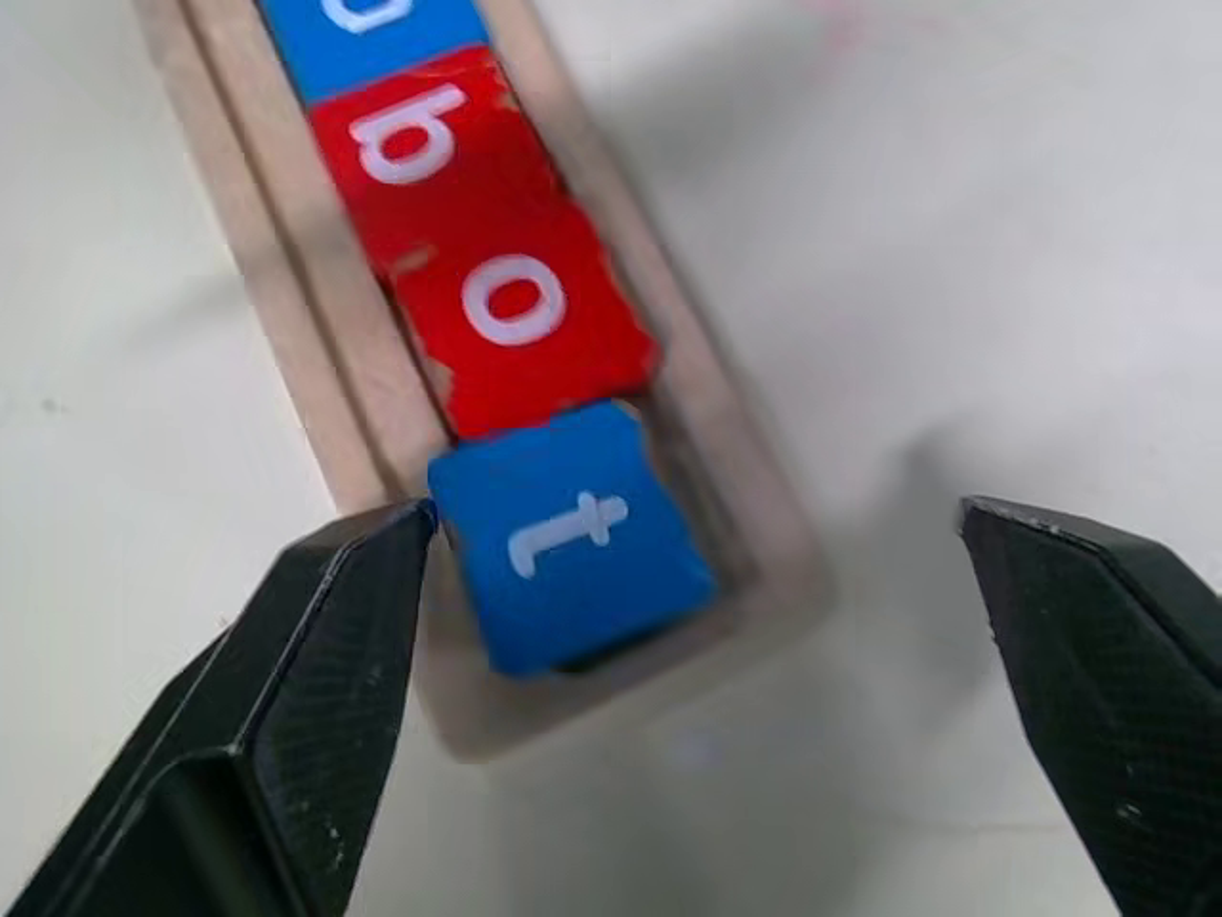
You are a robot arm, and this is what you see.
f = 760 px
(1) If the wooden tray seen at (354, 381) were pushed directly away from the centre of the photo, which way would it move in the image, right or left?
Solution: left
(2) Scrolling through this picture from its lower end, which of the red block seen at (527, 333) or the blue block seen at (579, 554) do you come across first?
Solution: the blue block
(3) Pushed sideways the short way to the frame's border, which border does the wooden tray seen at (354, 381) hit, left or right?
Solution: left
